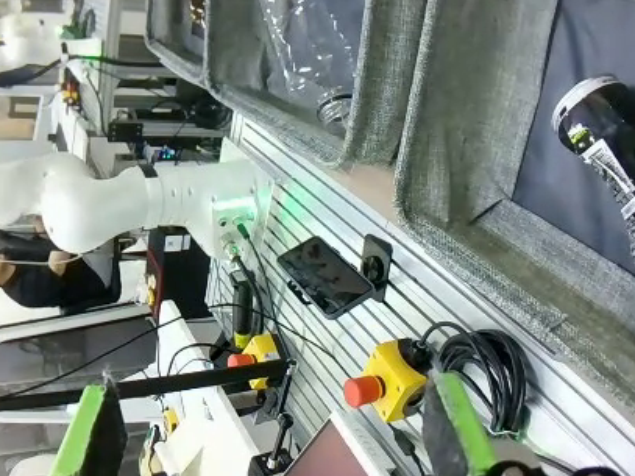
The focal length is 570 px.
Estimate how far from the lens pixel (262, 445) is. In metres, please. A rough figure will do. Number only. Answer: 1.00
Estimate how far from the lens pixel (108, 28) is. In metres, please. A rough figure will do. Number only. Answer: 2.06
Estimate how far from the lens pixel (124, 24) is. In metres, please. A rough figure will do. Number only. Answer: 2.21
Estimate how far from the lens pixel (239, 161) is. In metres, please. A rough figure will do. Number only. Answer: 1.06
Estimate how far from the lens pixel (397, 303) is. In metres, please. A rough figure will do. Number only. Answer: 0.75
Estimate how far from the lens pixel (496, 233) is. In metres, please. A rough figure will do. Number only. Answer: 0.41
